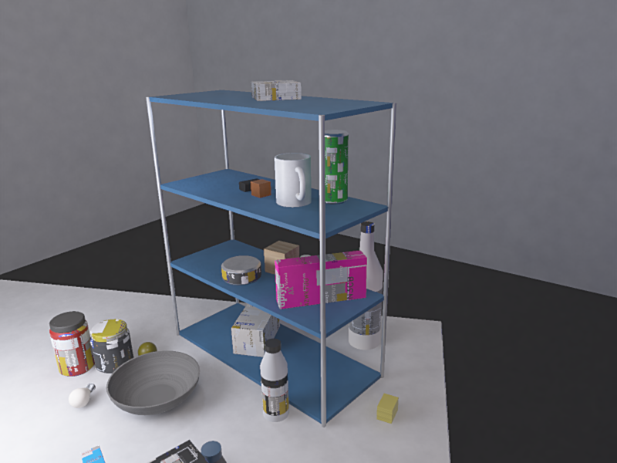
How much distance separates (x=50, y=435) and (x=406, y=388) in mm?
694

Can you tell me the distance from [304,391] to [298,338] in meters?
0.20

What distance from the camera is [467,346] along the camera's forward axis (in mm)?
2306

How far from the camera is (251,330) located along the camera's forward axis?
110.4 centimetres

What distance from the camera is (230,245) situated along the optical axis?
125.7 cm

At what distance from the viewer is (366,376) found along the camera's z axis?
1051 millimetres

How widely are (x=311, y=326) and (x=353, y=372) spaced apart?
24.0 centimetres

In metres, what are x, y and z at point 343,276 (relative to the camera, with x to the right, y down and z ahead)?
(0.068, 0.087, 0.956)

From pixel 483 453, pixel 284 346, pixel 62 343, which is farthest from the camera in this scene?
pixel 483 453

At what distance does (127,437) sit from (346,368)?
0.46m

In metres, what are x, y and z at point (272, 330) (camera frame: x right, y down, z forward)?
(-0.086, 0.237, 1.179)

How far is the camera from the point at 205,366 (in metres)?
1.11

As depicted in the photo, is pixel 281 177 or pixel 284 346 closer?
pixel 281 177

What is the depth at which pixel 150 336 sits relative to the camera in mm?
1229

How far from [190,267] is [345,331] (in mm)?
414

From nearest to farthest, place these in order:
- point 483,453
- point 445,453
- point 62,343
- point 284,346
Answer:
point 445,453 → point 62,343 → point 284,346 → point 483,453

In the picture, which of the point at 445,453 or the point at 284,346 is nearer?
the point at 445,453

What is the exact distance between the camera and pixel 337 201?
0.94 metres

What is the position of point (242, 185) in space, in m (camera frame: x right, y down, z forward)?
(-0.138, -0.096, 1.029)

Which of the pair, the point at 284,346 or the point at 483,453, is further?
the point at 483,453

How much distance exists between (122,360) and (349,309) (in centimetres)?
52.7

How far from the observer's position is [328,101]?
89.5 centimetres

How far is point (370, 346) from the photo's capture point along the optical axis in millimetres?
1157
